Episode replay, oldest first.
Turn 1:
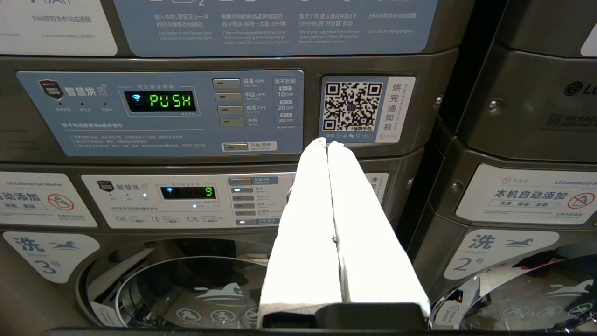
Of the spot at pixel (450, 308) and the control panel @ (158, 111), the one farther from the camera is the spot at pixel (450, 308).
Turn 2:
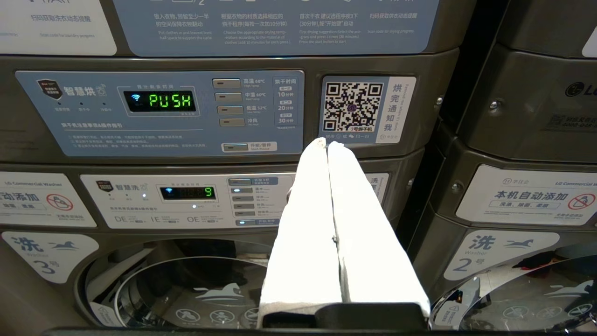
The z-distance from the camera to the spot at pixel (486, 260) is fifty-three centimetres.
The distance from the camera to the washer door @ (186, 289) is sixty-one centimetres.
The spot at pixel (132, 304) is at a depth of sixty-four centimetres.
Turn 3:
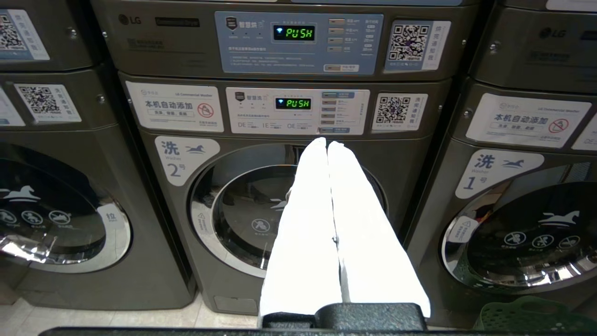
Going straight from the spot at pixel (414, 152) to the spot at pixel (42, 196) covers ninety-seven centimetres.
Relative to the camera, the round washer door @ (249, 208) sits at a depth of eighty-three centimetres.
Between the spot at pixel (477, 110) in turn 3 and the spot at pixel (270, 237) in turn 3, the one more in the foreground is the spot at pixel (477, 110) in turn 3.
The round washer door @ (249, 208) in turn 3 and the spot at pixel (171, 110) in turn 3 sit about thirty-three centimetres from each other.
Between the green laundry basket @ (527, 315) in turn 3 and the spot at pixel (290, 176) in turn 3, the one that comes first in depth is the spot at pixel (290, 176) in turn 3.
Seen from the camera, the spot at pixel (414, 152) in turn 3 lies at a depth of seventy-one centimetres.
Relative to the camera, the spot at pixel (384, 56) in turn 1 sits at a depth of thirty centimetres.
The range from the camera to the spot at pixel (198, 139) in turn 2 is thirty-five centimetres.
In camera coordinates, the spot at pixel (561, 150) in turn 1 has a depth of thirty-eight centimetres.
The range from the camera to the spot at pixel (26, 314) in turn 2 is sixty-six centimetres.
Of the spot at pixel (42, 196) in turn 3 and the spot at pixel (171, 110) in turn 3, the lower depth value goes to the spot at pixel (171, 110) in turn 3.
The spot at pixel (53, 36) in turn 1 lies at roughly twenty-eight centimetres from the camera.
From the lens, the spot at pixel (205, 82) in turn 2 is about thirty centimetres away.
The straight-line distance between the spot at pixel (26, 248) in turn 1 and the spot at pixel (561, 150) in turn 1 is eighty centimetres.
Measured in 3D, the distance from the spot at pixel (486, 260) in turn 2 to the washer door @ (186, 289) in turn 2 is fifty-six centimetres.
